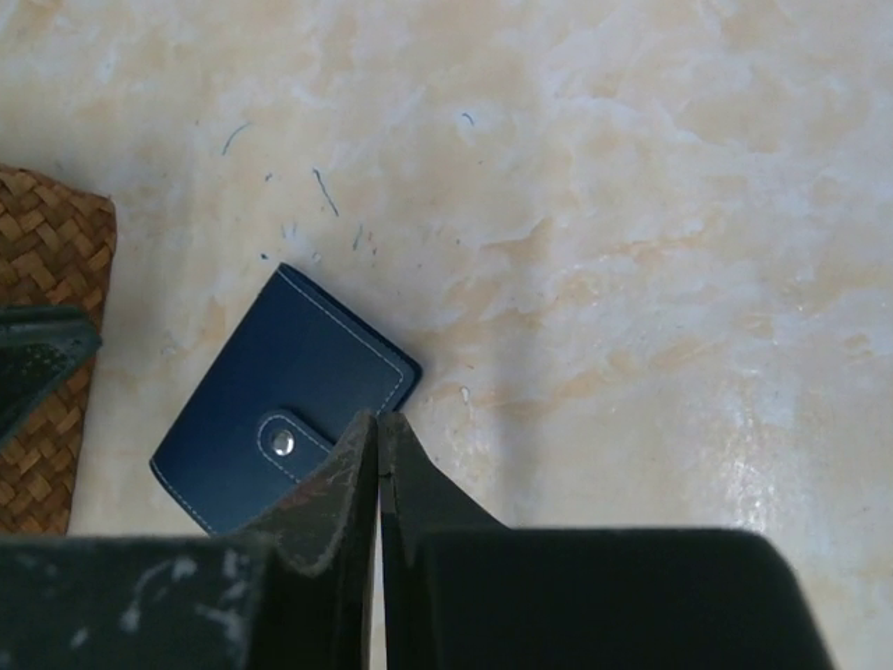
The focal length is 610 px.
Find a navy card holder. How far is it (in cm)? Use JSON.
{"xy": [309, 369], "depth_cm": 23.3}
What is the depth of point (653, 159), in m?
0.217
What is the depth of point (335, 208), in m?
0.256
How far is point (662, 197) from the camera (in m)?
0.215
